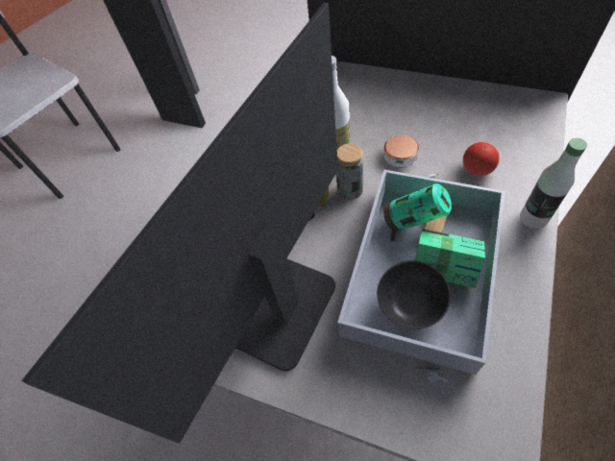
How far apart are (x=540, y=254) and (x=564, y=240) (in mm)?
708

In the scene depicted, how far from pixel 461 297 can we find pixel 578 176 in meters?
1.47

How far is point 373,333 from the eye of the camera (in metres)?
0.78

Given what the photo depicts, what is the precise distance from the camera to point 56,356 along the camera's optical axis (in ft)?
1.23

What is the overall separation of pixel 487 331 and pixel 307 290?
1.157 ft

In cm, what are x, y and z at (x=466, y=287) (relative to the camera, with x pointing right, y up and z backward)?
(32.6, -11.7, -88.3)

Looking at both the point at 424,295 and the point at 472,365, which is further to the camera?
the point at 424,295

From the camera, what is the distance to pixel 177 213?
1.522 feet

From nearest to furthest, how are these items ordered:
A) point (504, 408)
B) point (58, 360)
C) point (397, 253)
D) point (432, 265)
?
point (58, 360) < point (504, 408) < point (432, 265) < point (397, 253)

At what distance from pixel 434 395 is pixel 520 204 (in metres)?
0.48

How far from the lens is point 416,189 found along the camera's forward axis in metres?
0.99

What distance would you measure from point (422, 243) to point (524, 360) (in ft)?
0.93

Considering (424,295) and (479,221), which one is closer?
(424,295)

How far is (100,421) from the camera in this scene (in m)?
1.57

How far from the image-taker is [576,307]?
1.24m

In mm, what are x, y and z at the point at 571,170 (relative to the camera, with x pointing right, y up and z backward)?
(493, 112, -806)

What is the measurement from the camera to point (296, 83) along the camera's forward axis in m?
0.62

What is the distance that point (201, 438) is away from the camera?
150.3 centimetres

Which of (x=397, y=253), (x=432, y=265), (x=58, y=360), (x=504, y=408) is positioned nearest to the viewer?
(x=58, y=360)

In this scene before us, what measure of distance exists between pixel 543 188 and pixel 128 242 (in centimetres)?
173.2

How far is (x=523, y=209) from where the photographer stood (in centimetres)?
94.8

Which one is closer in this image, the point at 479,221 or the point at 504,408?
the point at 504,408

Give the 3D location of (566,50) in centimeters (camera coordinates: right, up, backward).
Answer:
(64.4, 44.8, -107.2)
